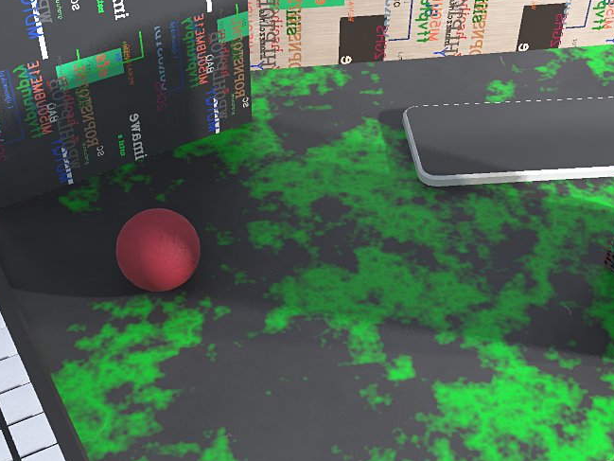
[request] Depth estimate for the phone at [523, 140], please. In cm, please.
[reply] Approx. 60.1 centimetres.
[request] Estimate depth: the ball at [158, 250]. In cm, please.
[reply] Approx. 48.6 centimetres.
[request] From the camera, how far is the spot at pixel [246, 282] in cm?
[reply] Approx. 52.0 centimetres.
[request] How do the spot at pixel [158, 33] and the spot at pixel [544, 426] compare, which is closer to the camera?
[reply] The spot at pixel [544, 426].
[request] Compute the depth of the spot at pixel [245, 93] in camera coordinates. In cm, please.
[reply] Approx. 60.7 centimetres.
